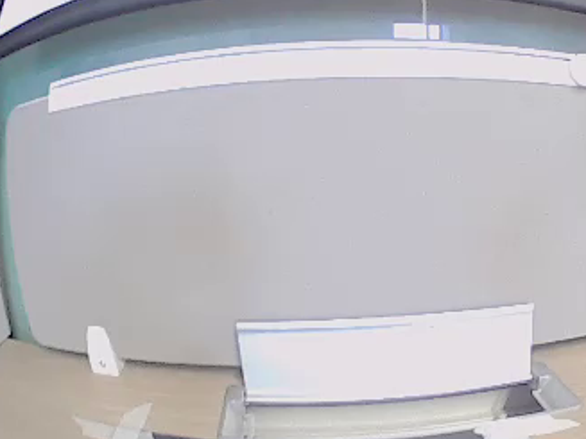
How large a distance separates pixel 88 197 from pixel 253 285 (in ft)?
0.71

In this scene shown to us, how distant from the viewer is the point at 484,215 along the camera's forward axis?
0.49m

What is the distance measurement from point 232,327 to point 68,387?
247mm

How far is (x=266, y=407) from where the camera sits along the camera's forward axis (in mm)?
506

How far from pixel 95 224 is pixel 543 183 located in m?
0.49

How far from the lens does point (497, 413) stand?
0.47m

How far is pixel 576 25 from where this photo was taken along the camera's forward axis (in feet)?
1.54

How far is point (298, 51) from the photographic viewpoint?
46.0 cm

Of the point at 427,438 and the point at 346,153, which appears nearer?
the point at 427,438

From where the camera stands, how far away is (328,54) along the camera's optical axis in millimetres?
460

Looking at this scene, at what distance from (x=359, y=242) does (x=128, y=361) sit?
0.32 metres

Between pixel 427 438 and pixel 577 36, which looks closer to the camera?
pixel 427 438

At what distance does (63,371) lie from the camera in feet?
1.68

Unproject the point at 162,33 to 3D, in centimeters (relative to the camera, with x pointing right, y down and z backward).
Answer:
(-16.2, -20.4, -50.0)

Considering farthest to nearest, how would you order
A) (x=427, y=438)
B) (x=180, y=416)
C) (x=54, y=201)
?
(x=54, y=201), (x=180, y=416), (x=427, y=438)

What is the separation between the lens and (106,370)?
0.52 meters

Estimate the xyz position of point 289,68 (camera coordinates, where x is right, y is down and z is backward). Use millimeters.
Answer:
(-8, -141, -463)

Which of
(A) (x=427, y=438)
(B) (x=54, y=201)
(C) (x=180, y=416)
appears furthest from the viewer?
(B) (x=54, y=201)

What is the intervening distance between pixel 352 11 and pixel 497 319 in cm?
36.0

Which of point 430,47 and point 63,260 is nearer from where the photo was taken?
point 430,47

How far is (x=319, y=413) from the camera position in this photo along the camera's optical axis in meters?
0.50

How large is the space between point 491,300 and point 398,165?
0.580 ft

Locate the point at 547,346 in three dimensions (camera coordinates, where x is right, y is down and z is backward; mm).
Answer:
(299, 158, -539)
